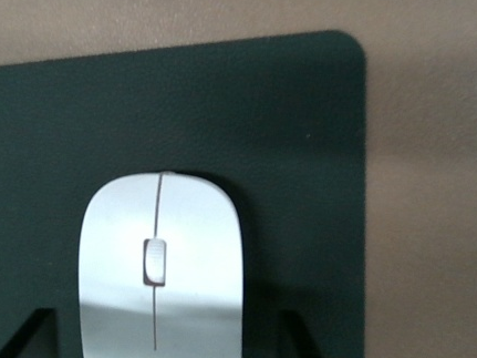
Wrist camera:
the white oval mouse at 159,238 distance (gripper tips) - 2 inches
